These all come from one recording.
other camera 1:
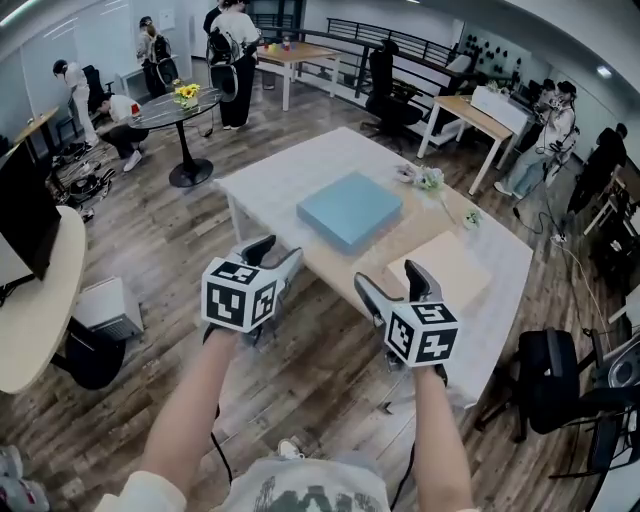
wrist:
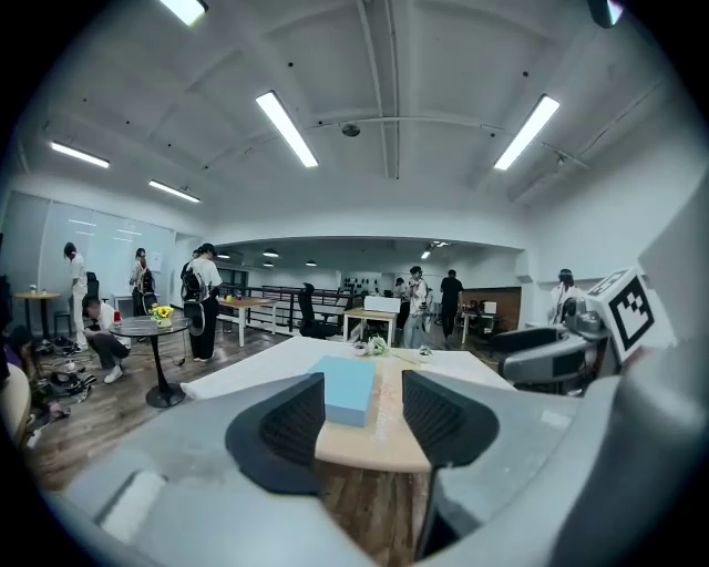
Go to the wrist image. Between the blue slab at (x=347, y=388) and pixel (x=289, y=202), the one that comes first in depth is the blue slab at (x=347, y=388).
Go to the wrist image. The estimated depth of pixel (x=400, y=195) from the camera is 9.5 feet.
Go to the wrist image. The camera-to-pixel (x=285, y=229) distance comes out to 11.0 feet.
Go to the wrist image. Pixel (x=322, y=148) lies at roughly 8.1 feet from the camera.
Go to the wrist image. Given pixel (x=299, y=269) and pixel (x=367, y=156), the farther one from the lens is pixel (x=299, y=269).
